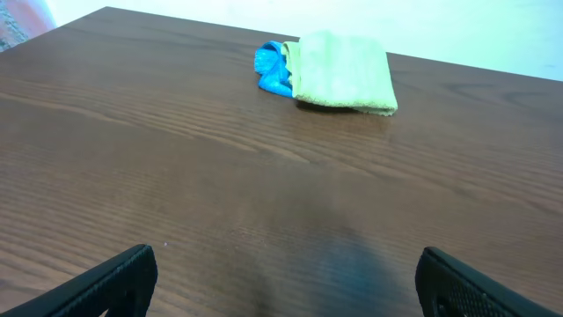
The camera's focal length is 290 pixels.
<question>Q: fingertip offset to the green cloth @ (337, 66) in gripper frame in millimetres?</question>
<answer>71 millimeters to the right, 15 millimeters up, 326 millimeters forward</answer>
<question>Would a 200 millimeters advance of the TCP along its approach vector fall short of the blue cloth @ (270, 69)? Return a boolean.</question>
<answer>True</answer>
<question>The gripper should point straight at the blue cloth @ (270, 69). How far must it move in each in-plane direction in millimetres?</question>
<answer>20 millimeters to the left, 5 millimeters up</answer>
